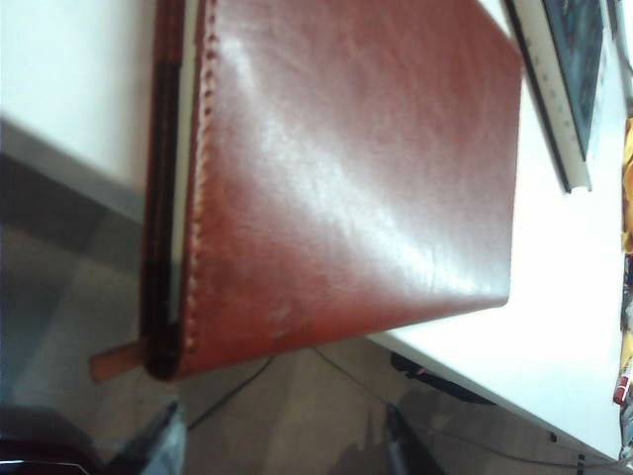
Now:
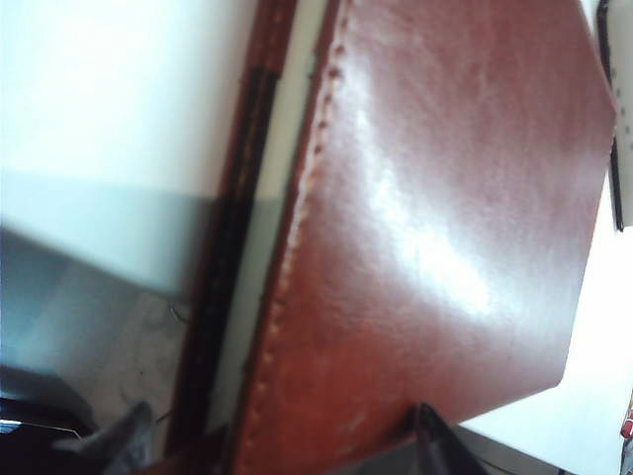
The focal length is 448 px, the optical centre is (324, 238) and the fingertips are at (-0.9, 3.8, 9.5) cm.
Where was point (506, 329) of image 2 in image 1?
[424, 248]
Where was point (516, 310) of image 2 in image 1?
[432, 232]
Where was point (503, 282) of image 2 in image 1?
[412, 209]
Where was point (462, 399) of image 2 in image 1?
[387, 304]
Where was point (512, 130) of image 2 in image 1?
[393, 82]
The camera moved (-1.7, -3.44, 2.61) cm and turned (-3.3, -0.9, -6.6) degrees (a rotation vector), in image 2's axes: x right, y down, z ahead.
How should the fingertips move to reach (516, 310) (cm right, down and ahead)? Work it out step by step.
Same point in image 1: (432, 232)
Lens distortion: small
With the camera's turn undone = (432, 232) rotated by (3.3, 0.9, 6.6) degrees = (441, 219)
Shift in y = 219 - 310 = -91 px
Pixels from centre = 219 - 238 = -19 px
Depth = (focal length × move down - pixels from centre × move ahead) / shift = (448 × (-3.44) - (-19) × 2.61) / (-91) = (-1541.12 - (-49.59)) / (-91) = -1491.53 / (-91) = 16.4 cm
Right of the camera = (x - centre x) × depth / focal length = (516 - 324) × 16.4 / 448 = 7.0 cm
Down from the camera = (y - centre y) × depth / focal length = (310 - 238) × 16.4 / 448 = 2.6 cm
From the fingertips = (right, down, depth) - fingertips = (7.0, 2.6, 16.4) - (-0.9, 3.8, 9.5) = (7.9, -1.2, 6.9) cm
If I closed now, would that point be between the fingertips? no
